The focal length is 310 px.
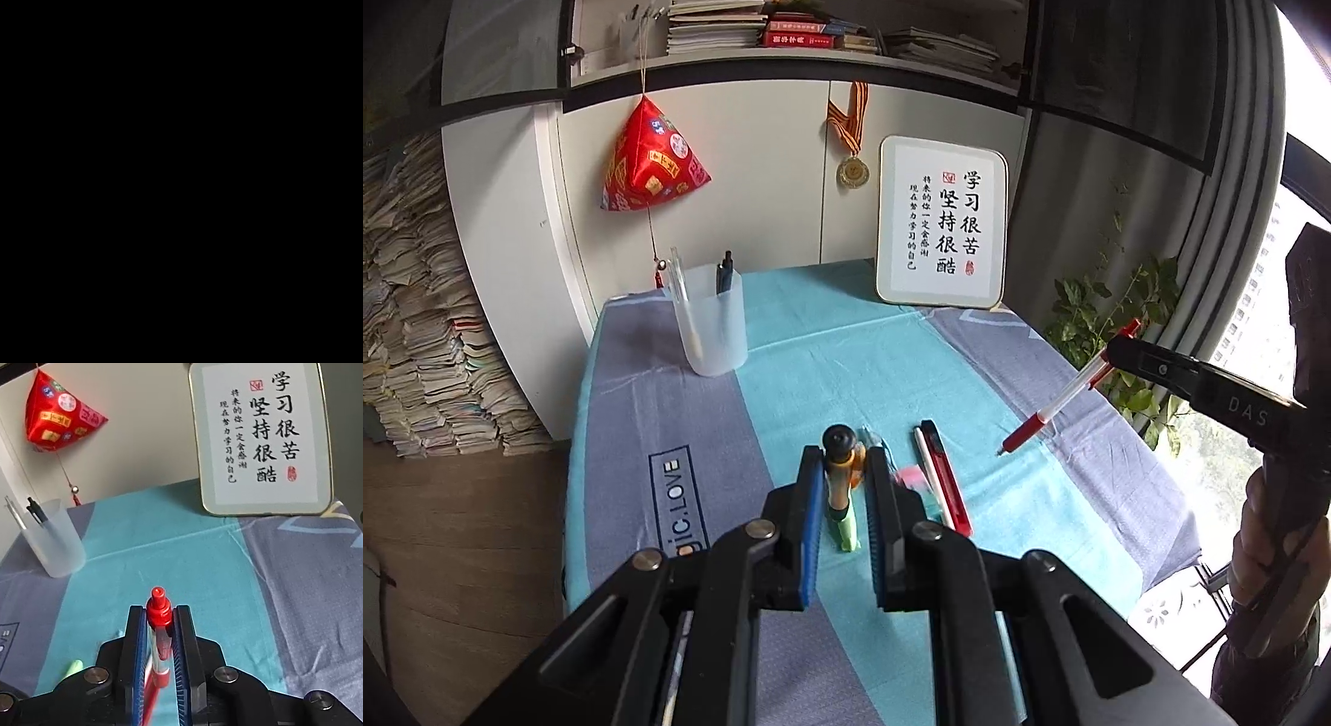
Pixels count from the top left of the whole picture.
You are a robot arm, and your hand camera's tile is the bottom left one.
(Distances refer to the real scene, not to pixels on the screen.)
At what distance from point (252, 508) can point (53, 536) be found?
281mm

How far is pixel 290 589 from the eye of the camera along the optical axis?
321mm

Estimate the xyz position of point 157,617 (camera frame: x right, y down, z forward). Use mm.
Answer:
(-9, 28, 115)

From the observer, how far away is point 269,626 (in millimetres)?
292

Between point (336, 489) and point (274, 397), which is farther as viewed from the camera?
point (336, 489)

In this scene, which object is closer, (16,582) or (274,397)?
(274,397)

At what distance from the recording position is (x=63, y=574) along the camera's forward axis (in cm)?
43.3

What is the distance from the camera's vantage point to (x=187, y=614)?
113 mm

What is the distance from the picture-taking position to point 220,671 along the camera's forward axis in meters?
0.08

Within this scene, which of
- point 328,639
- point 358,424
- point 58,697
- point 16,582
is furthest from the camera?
point 358,424

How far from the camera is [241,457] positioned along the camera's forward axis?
421 mm

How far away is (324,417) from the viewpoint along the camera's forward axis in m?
0.36

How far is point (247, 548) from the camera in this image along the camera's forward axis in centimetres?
39.0

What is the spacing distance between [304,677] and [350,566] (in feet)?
0.48

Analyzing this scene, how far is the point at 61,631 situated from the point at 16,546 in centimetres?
28.2

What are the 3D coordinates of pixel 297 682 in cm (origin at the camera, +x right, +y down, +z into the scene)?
(10.0, 11.8, 23.5)

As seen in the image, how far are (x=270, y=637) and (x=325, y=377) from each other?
65.0 cm
